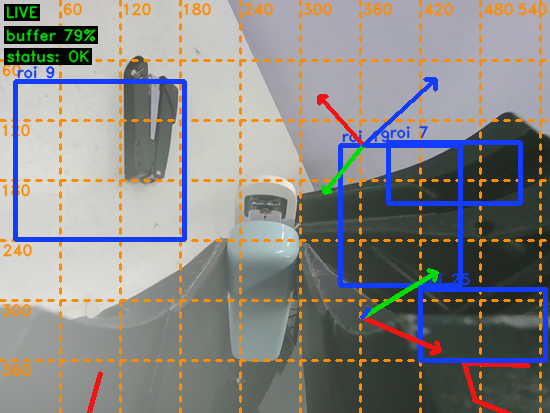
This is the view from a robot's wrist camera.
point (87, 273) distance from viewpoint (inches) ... 12
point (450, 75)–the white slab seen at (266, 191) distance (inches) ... 23
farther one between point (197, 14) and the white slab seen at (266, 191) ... point (197, 14)
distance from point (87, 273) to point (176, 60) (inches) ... 13
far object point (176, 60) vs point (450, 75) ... point (450, 75)
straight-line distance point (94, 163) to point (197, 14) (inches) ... 14
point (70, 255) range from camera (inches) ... 12
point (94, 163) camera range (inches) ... 13
